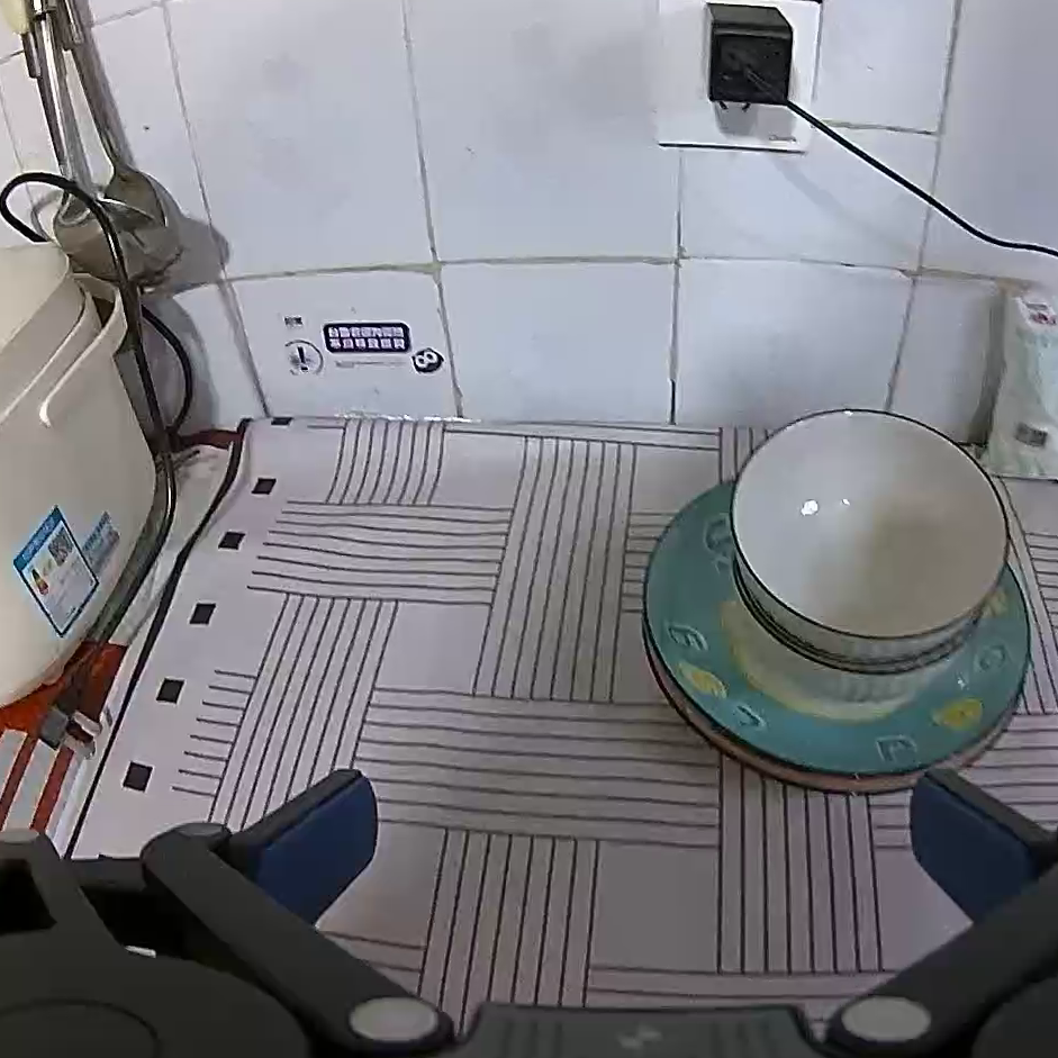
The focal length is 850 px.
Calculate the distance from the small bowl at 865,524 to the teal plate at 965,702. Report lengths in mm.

104 millimetres

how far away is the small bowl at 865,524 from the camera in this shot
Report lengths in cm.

37.4 centimetres

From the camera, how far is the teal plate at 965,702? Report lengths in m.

0.390 metres

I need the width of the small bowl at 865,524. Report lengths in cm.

11.8 centimetres

